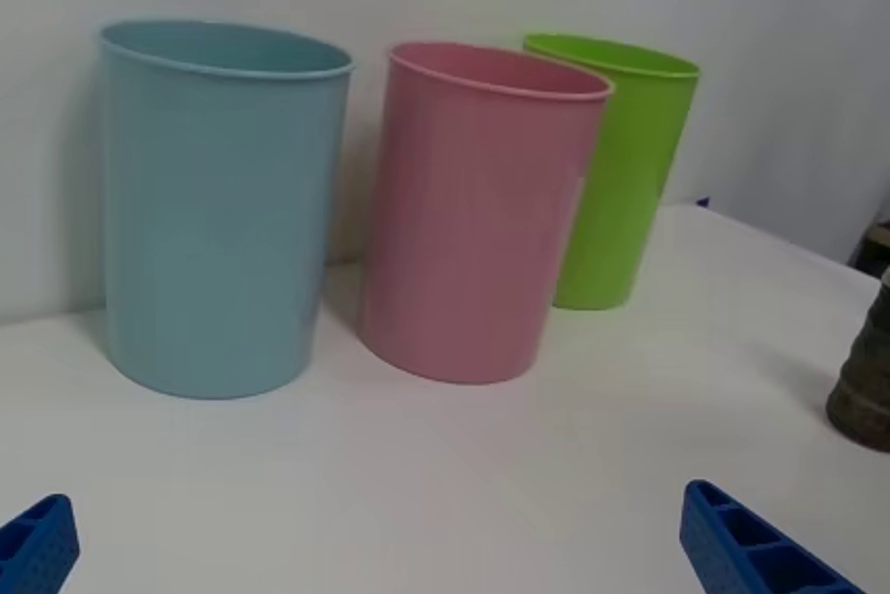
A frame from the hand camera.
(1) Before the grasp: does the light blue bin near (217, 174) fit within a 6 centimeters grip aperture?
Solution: no
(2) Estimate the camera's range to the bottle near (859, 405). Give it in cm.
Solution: 56.8
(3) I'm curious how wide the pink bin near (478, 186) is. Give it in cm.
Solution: 13.4
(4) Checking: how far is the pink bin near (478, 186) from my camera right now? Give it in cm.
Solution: 51.5
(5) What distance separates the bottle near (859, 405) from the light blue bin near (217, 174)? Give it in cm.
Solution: 46.3
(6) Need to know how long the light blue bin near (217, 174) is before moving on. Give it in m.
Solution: 0.250
